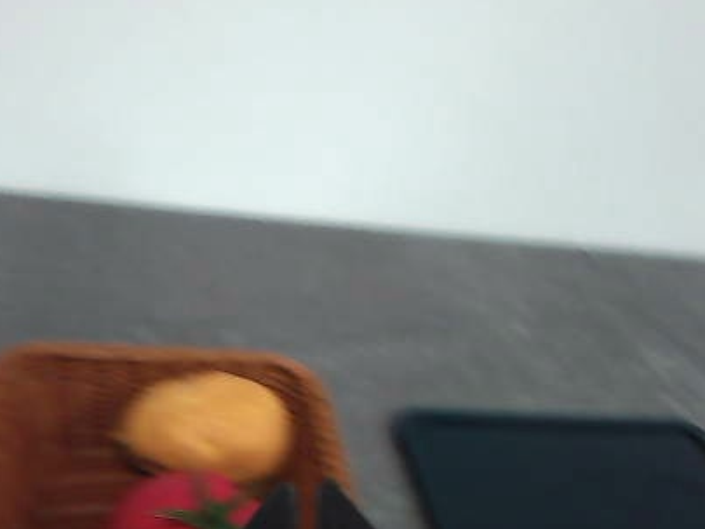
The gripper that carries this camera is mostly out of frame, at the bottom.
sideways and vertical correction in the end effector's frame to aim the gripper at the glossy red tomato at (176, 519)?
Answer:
Shift 6.1cm left and 14.4cm down.
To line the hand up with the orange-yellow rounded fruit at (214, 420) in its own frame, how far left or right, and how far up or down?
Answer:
Go 5.2cm left and 13.4cm down.
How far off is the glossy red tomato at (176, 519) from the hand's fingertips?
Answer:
25.6cm from the fingertips.
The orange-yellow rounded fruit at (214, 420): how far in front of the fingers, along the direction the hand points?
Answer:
Estimated 28.0cm.
